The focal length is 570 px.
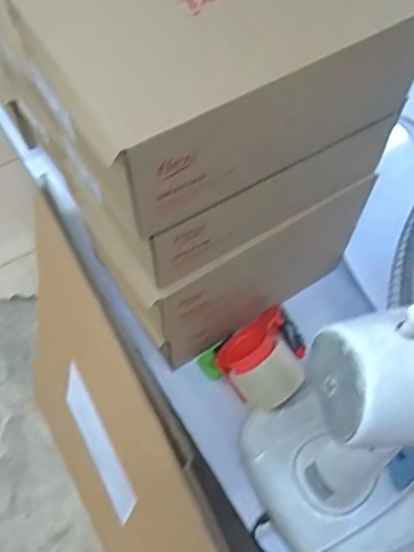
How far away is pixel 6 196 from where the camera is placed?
6.362ft

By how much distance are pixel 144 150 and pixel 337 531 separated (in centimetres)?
54.8

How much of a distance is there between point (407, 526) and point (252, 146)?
0.532 m

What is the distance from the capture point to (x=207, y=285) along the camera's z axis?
713 millimetres

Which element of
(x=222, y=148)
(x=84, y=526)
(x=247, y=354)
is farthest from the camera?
(x=84, y=526)

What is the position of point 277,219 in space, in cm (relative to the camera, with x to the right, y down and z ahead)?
(8.6, -6.9, 69.1)

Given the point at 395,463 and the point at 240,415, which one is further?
the point at 240,415

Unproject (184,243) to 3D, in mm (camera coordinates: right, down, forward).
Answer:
(-25, -36, 612)

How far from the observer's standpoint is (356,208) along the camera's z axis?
792 millimetres

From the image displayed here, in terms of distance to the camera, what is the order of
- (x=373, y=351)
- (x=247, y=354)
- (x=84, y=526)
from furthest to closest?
(x=84, y=526) → (x=247, y=354) → (x=373, y=351)

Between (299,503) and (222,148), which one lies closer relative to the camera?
(222,148)

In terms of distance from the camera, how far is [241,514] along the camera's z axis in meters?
0.809

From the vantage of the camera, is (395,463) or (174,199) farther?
(395,463)

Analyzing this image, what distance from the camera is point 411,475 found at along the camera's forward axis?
0.755 m

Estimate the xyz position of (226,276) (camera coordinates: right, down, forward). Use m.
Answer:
(0.024, -0.001, 0.725)

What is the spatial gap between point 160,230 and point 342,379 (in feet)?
0.737

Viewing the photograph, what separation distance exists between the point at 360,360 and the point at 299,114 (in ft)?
0.782

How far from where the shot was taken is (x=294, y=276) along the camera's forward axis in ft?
2.928

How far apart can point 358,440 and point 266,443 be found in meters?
0.374

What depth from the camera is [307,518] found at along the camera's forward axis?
0.742 meters

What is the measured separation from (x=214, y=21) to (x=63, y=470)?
125.5 centimetres

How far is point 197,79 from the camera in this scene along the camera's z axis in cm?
70.0

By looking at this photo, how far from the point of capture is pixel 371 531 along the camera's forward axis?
736 mm
